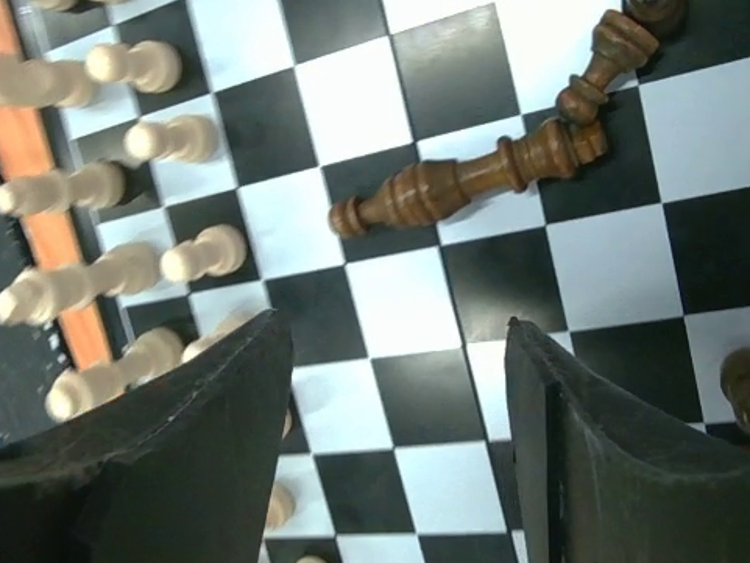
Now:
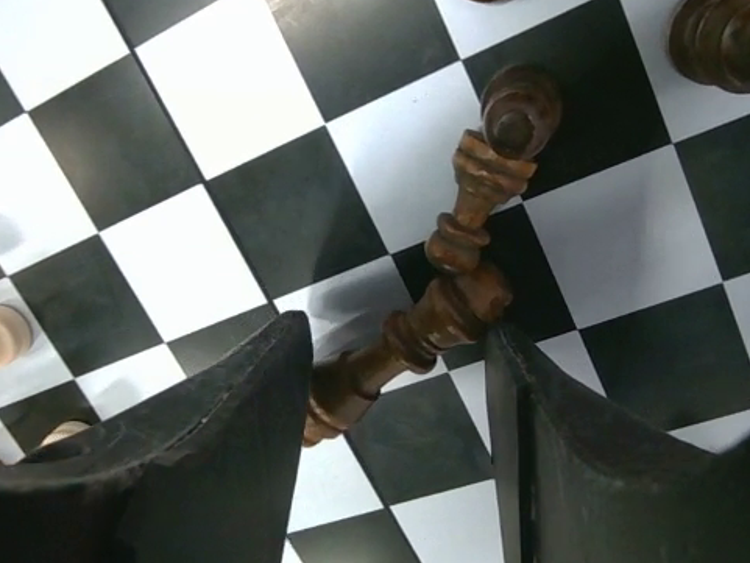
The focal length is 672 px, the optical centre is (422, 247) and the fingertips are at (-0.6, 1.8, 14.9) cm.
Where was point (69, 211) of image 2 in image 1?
[277, 47]
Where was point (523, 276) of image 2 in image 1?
[626, 146]
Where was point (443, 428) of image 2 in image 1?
[529, 276]
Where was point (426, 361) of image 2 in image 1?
[526, 180]
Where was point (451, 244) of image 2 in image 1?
[577, 95]
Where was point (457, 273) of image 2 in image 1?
[575, 121]
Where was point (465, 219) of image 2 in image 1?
[593, 77]
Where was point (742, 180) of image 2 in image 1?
out of view
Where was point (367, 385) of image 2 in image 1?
[464, 182]
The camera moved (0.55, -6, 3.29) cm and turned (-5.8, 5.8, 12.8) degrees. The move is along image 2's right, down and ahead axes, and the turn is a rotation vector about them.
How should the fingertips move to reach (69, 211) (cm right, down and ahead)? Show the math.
Same point in image 1: (277, 47)
Lens distortion: small
Without the rotation = (277, 47) rotated by (5.8, -5.8, -12.8) degrees = (146, 11)
Disparity in y = 11 - 211 = -200 px
Pixels from centre = 11 - 247 = -236 px
Depth = (focal length · move down - pixels from centre · move ahead) / disparity = (672 · (-6) - (-236) · 3.29) / (-200) = (-4032 - (-776.44)) / (-200) = -3255.56 / (-200) = 16.3 cm
Right of the camera = (x - centre x) · depth / focal length = (69 - 422) · 16.3 / 672 = -8.6 cm
Down from the camera = (y - centre y) · depth / focal length = (211 - 247) · 16.3 / 672 = -0.9 cm
Offset = (right, down, depth) - fingertips = (-8.6, -0.9, 16.3) - (-0.6, 1.8, 14.9) = (-8.0, -2.7, 1.4) cm
Would the fingertips close on that exact spot? no
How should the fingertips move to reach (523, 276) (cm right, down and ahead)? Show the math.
Same point in image 1: (626, 146)
Lens distortion: small
Without the rotation = (626, 146) rotated by (5.8, -5.8, -12.8) degrees = (523, 43)
Disparity in y = 43 - 276 = -233 px
Pixels from centre = 43 - 247 = -204 px
Depth = (focal length · move down - pixels from centre · move ahead) / disparity = (672 · (-6) - (-204) · 3.29) / (-233) = (-4032 - (-671.16)) / (-233) = -3360.84 / (-233) = 14.4 cm
Right of the camera = (x - centre x) · depth / focal length = (523 - 422) · 14.4 / 672 = 2.2 cm
Down from the camera = (y - centre y) · depth / focal length = (276 - 247) · 14.4 / 672 = 0.6 cm
Offset = (right, down, depth) - fingertips = (2.2, 0.6, 14.4) - (-0.6, 1.8, 14.9) = (2.8, -1.2, -0.5) cm
Would the fingertips close on that exact spot? maybe
